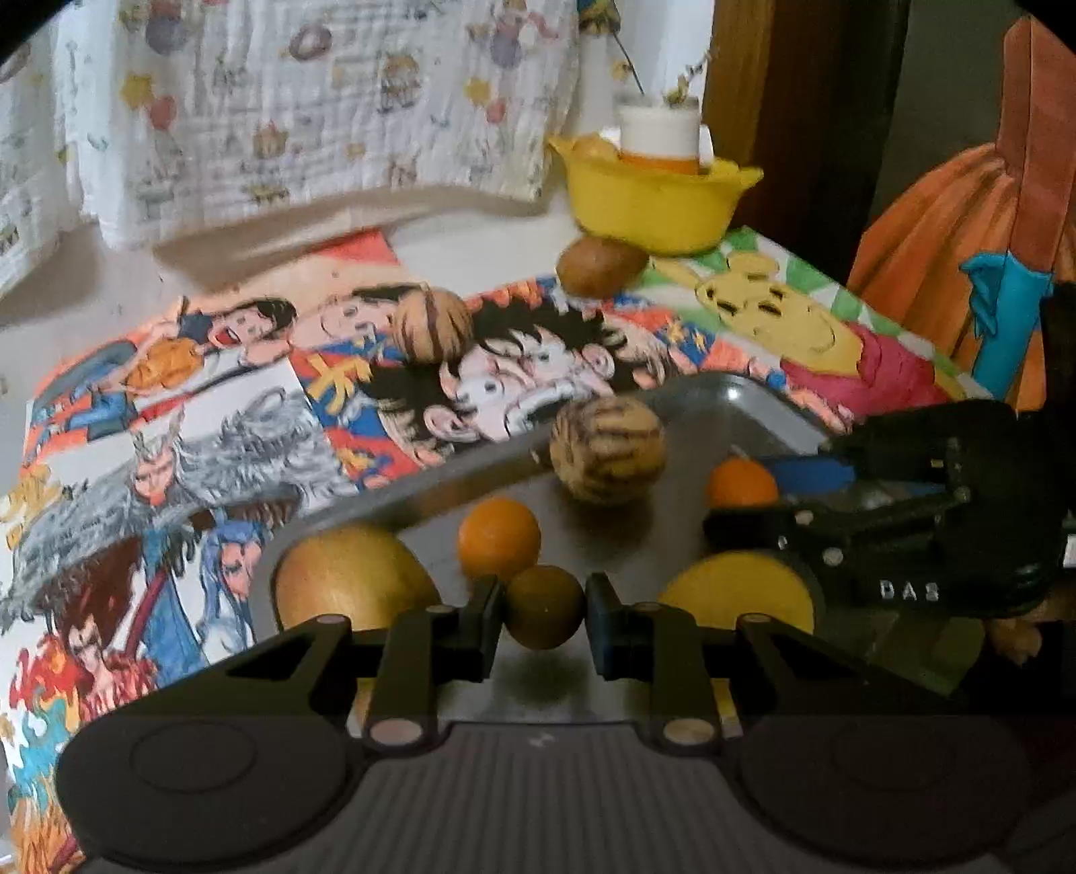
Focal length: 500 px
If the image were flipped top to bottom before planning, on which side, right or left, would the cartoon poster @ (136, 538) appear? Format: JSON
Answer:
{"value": "left"}
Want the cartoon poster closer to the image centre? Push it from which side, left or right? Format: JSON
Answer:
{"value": "left"}
